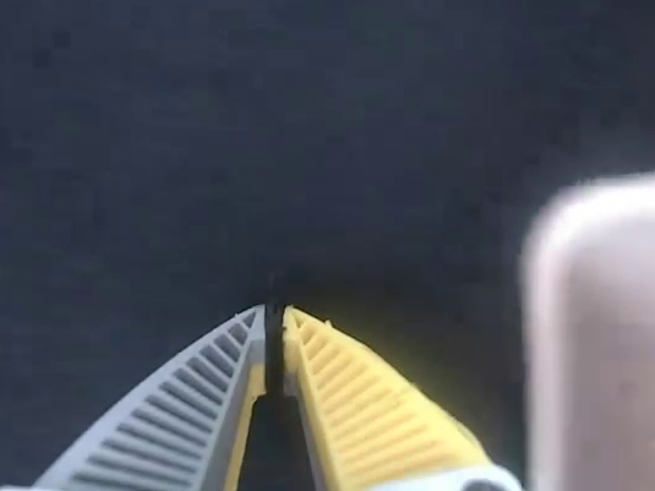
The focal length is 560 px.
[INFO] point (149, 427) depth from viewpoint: 8.9 cm
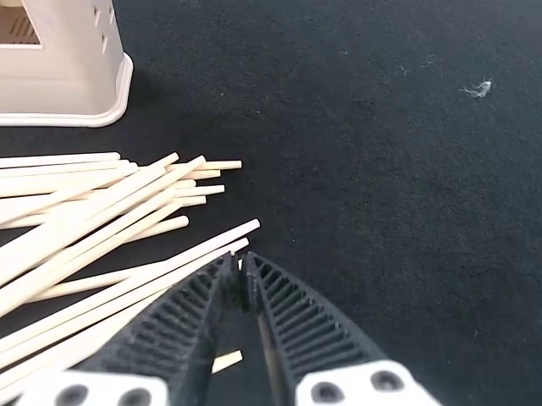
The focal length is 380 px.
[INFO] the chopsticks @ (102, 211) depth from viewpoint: 20.0 cm
